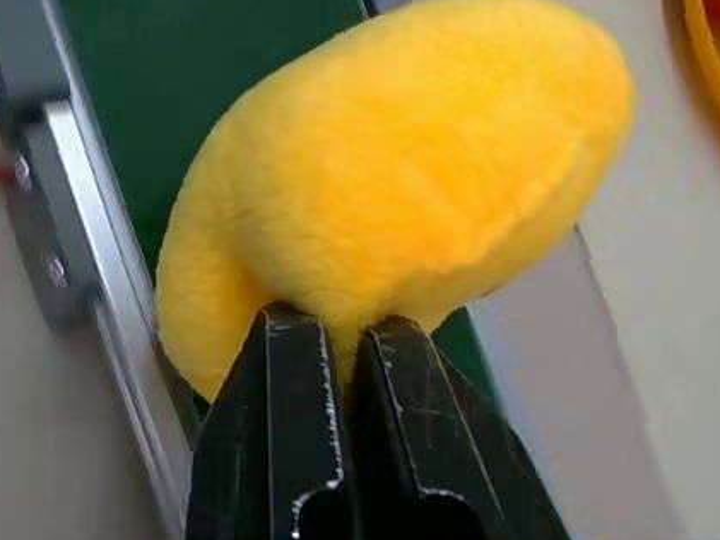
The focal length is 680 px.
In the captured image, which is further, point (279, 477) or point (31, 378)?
point (31, 378)

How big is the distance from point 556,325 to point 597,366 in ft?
0.086

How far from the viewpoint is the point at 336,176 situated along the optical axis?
0.088m

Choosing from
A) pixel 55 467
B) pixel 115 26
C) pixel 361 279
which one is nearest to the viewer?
pixel 361 279

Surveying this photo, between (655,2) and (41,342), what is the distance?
34.1 centimetres

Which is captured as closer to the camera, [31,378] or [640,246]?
[31,378]

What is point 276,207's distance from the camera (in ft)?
0.289

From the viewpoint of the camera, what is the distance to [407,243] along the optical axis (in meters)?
0.089

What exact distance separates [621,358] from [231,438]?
0.264m

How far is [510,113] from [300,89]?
2.9 cm

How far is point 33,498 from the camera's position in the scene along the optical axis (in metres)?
0.170

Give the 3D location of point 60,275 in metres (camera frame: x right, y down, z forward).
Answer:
(-0.061, 0.001, 0.133)

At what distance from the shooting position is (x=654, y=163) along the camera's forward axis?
0.337 m

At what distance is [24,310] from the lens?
7.01 inches

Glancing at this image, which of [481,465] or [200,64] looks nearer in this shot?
[481,465]

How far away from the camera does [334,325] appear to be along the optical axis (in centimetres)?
8.9

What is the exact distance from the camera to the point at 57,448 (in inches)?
6.91

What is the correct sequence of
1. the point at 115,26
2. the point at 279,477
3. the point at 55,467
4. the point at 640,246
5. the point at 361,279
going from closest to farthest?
1. the point at 279,477
2. the point at 361,279
3. the point at 115,26
4. the point at 55,467
5. the point at 640,246

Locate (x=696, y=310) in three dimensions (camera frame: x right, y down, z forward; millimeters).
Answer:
(155, 19, 330)

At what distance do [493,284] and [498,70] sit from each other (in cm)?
3.1

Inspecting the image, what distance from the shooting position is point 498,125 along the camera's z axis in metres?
0.096

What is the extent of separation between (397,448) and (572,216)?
2.23 inches

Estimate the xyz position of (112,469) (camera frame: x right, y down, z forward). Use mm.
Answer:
(-69, 56, 182)
